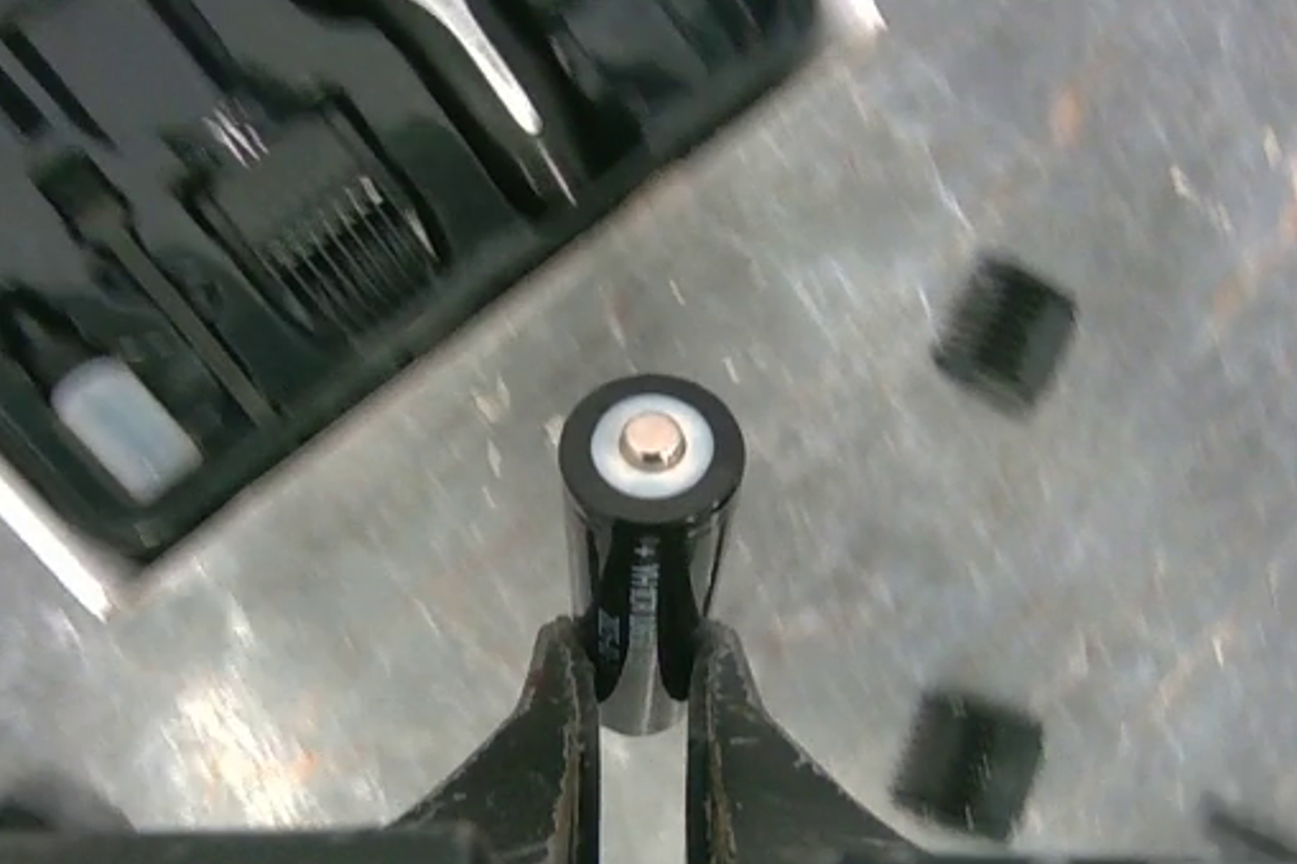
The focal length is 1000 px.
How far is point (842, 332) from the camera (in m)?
0.357
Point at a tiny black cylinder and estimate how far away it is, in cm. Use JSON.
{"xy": [645, 526], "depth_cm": 10.4}
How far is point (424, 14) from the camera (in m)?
0.272
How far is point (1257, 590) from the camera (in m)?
0.403
